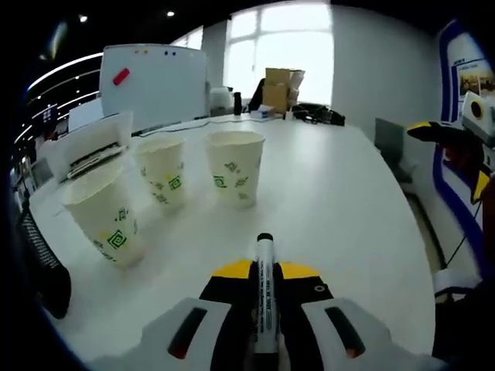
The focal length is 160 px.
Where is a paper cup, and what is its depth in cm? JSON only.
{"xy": [234, 151], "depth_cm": 15.5}
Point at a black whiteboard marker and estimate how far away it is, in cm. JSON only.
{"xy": [265, 266], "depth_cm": 10.7}
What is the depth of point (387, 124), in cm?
135.0
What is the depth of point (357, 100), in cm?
156.1
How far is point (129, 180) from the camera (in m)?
0.26
